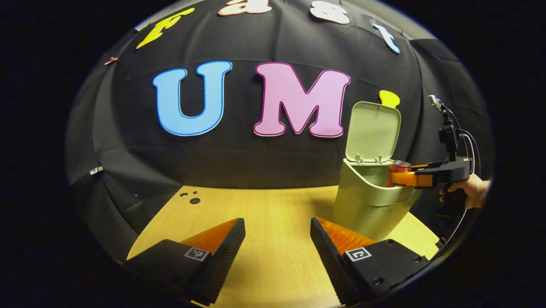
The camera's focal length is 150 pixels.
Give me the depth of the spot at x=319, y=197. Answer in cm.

The spot at x=319, y=197 sits about 60.8 cm away.

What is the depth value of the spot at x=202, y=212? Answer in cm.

It's 49.8 cm away.

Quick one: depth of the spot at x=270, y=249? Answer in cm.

About 34.0 cm.

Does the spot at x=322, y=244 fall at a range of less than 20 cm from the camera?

Yes.

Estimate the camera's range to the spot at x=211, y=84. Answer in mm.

Looks like 392 mm.

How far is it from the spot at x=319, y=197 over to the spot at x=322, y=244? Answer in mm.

That's roughly 560 mm.

